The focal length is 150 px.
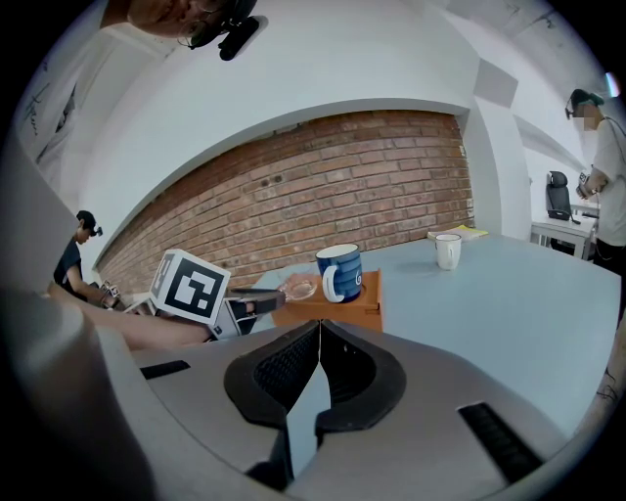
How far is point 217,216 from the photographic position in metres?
0.713

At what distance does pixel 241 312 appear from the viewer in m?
0.174

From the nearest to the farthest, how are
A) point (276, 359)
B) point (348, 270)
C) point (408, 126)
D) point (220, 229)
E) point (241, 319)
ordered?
point (276, 359), point (241, 319), point (348, 270), point (408, 126), point (220, 229)

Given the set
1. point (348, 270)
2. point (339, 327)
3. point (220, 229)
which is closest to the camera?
point (339, 327)

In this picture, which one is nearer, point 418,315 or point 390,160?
point 418,315

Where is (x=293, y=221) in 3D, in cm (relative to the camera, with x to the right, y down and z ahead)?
(-12.2, -13.4, 69.7)

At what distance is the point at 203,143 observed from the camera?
1.601ft

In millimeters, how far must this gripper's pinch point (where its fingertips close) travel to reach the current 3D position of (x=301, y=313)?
190

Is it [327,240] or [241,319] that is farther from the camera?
[327,240]

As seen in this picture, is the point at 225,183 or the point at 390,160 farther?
the point at 225,183

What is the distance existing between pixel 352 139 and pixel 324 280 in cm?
67.9

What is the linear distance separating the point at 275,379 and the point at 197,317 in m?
0.113

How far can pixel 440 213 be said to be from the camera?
0.631 meters

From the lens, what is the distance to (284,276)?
642mm

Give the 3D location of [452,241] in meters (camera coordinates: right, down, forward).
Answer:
(0.358, -0.023, 0.320)

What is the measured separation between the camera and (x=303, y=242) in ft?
2.360

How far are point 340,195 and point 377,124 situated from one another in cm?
39.5

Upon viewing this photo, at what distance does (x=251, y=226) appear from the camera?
0.715 metres

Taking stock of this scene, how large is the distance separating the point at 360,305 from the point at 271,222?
1.999ft

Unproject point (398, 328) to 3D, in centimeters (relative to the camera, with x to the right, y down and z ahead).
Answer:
(14.8, 14.8, 23.9)

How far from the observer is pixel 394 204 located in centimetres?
64.3

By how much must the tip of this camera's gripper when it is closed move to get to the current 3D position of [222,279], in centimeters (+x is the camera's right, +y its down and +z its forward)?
(-10.0, -2.0, 3.8)

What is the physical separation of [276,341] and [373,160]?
749mm

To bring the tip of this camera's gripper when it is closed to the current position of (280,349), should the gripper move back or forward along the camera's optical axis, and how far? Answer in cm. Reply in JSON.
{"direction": "back", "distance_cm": 3.9}

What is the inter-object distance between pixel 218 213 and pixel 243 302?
747mm

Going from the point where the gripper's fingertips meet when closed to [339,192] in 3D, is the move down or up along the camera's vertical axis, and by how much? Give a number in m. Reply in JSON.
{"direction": "up", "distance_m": 0.315}

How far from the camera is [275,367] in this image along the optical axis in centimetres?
6.2
